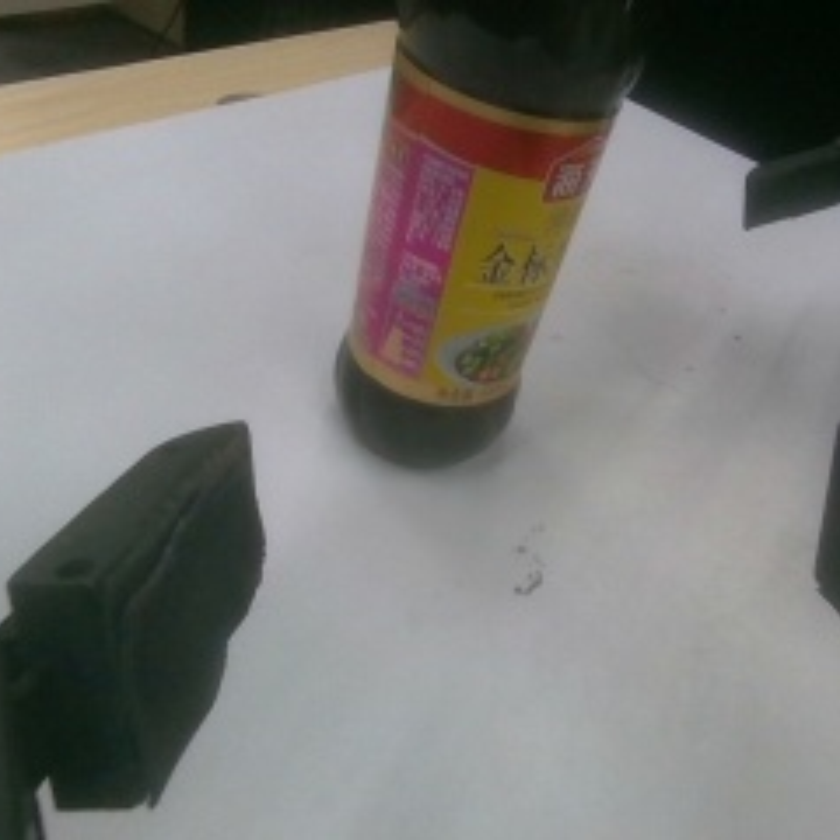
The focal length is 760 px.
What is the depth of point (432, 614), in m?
0.23
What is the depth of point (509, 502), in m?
0.27
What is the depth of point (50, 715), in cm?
6.5
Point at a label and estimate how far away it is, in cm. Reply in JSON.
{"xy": [484, 183], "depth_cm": 19.0}
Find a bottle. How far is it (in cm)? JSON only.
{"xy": [512, 68], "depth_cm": 17.1}
